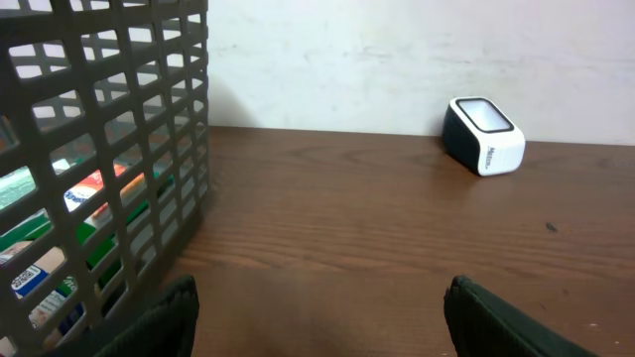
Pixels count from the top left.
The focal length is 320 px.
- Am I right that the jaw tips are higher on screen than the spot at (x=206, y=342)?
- Yes.
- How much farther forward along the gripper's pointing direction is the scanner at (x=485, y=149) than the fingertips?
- Roughly 366 millimetres ahead of the tips.
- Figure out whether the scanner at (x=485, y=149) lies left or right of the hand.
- Right, judging by the image.
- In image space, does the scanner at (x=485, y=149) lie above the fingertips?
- Yes.
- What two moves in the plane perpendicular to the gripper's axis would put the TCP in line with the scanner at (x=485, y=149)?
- Shift 240 millimetres right and 93 millimetres down.
